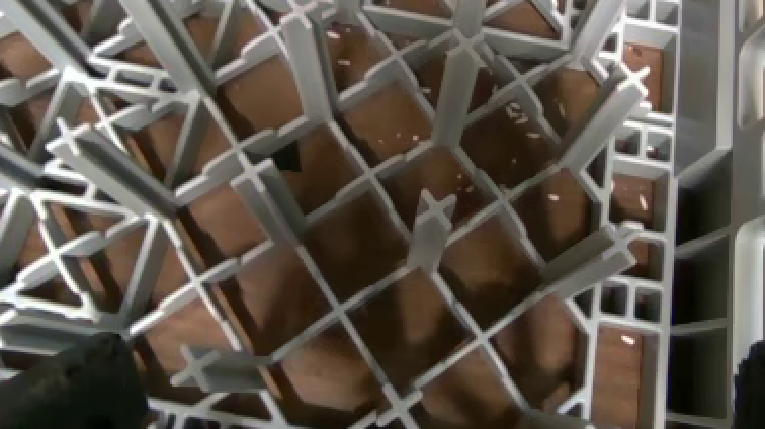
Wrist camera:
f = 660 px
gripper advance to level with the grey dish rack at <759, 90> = 14.9 centimeters.
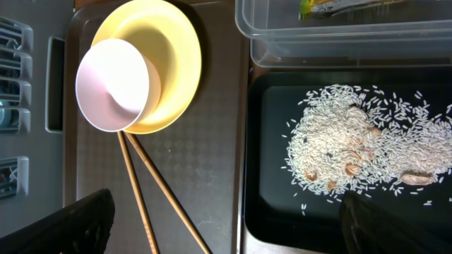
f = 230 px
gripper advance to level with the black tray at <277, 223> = 13.5 centimeters.
